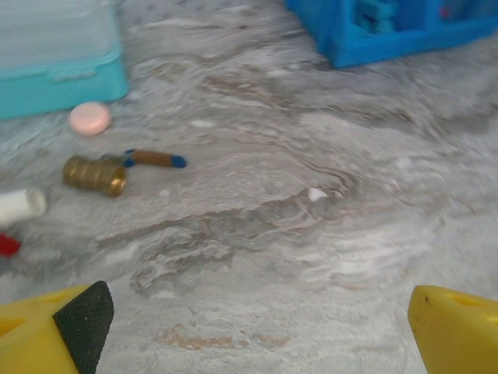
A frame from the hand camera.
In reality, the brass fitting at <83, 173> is 3.2 centimetres wide.
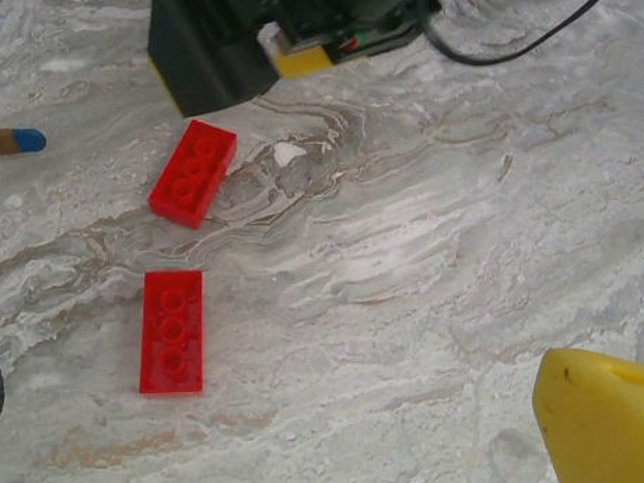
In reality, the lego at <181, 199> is 3.4 centimetres wide.
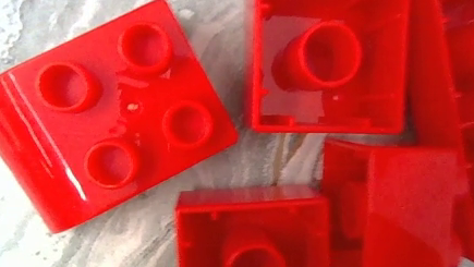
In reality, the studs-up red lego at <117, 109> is 3.1 centimetres wide.
